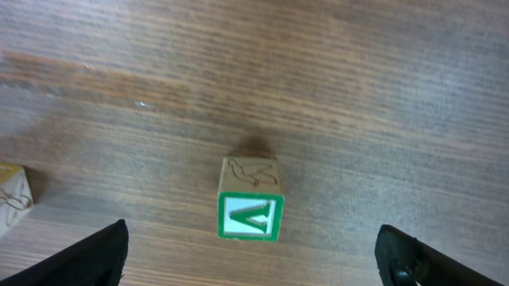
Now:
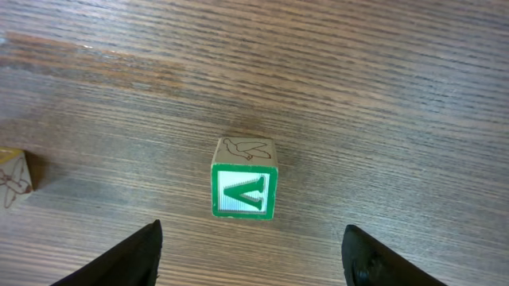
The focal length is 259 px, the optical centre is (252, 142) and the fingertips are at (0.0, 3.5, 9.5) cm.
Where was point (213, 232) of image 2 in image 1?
[216, 244]
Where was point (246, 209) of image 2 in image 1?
[252, 231]
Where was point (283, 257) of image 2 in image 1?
[283, 266]
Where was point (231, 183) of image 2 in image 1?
[237, 208]
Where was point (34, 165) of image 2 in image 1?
[34, 180]
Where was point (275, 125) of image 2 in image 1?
[280, 145]
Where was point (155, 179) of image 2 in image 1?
[158, 195]
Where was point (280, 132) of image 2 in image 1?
[285, 152]
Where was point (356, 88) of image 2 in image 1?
[362, 112]
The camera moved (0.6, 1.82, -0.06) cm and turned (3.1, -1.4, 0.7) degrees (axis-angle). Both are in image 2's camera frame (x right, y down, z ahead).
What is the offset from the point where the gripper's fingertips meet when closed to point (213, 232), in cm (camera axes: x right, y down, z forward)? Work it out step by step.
Match in image 1: (216, 244)
Lens distortion: small
With the camera's turn undone = (216, 244) rotated by (-3.1, 1.4, -0.7) degrees = (223, 261)
Disparity in y = 261 - 232 = 29 px
Pixels from centre = 261 - 142 = 119 px
Depth = (focal length * move down - pixels from centre * move ahead) / disparity = (259 * 1.82 - 119 * (-0.06)) / 29 = (471.38 - (-7.14)) / 29 = 478.52 / 29 = 16.5 cm
Right of the camera = (x - centre x) * depth / focal length = (213 - 252) * 16.5 / 259 = -2.5 cm
Down from the camera = (y - centre y) * depth / focal length = (232 - 142) * 16.5 / 259 = 5.7 cm
From the fingertips = (right, down, depth) - fingertips = (-2.5, 5.7, 16.5) - (0.0, 3.5, 9.5) = (-2.5, 2.2, 7.0) cm
Would closing now pinch that exact spot? no
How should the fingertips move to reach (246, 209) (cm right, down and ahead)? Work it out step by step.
Match in image 1: (252, 231)
Lens distortion: small
With the camera's turn undone = (252, 231) rotated by (-3.1, 1.4, -0.7) degrees = (260, 247)
Disparity in y = 247 - 209 = 38 px
Pixels from centre = 247 - 142 = 105 px
Depth = (focal length * move down - pixels from centre * move ahead) / disparity = (259 * 1.82 - 105 * (-0.06)) / 38 = (471.38 - (-6.3)) / 38 = 477.68 / 38 = 12.6 cm
Right of the camera = (x - centre x) * depth / focal length = (246 - 252) * 12.6 / 259 = -0.3 cm
Down from the camera = (y - centre y) * depth / focal length = (209 - 142) * 12.6 / 259 = 3.3 cm
From the fingertips = (right, down, depth) - fingertips = (-0.3, 3.3, 12.6) - (0.0, 3.5, 9.5) = (-0.3, -0.2, 3.1) cm
Would closing now pinch that exact spot? no
